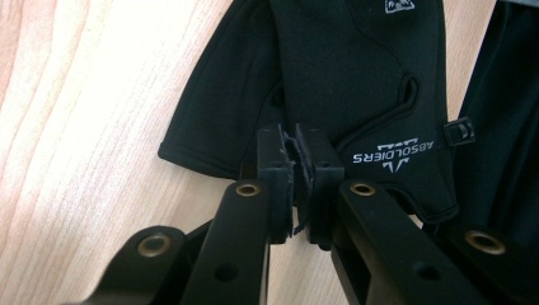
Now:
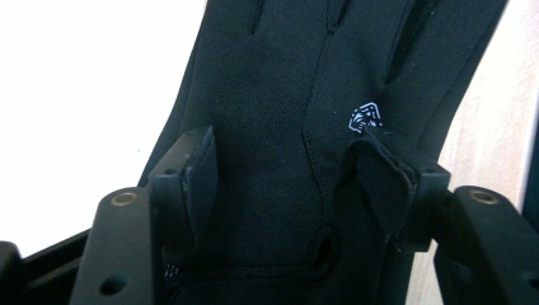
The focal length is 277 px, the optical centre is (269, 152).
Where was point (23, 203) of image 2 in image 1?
[139, 35]
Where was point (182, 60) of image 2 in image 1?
out of view
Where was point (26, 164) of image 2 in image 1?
[143, 11]
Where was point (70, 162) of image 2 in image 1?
[173, 14]
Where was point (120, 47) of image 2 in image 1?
out of view
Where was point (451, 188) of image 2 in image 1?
hidden
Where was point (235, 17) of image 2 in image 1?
out of view
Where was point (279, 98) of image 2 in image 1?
out of view
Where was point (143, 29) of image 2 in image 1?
out of view
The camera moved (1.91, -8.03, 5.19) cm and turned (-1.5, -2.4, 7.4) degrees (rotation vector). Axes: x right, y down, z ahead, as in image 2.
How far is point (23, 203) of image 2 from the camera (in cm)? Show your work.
Same point in image 1: (139, 35)
Lens distortion: small
Corrected for the turn = (139, 35) rotated by (1.5, 2.4, -7.4) degrees = (137, 46)
Parallax in y = 46 - 203 = -157 px
Pixels from centre = 46 - 152 = -106 px
Depth = (focal length · move down - pixels from centre · move ahead) / parallax = (277 · (-8.03) - (-106) · 5.19) / (-157) = (-2224.31 - (-550.14)) / (-157) = -1674.17 / (-157) = 10.7 cm
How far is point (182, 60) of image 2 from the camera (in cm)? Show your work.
Same point in image 1: out of view, so can't triangulate
Depth by eye ≈ 11.4 cm
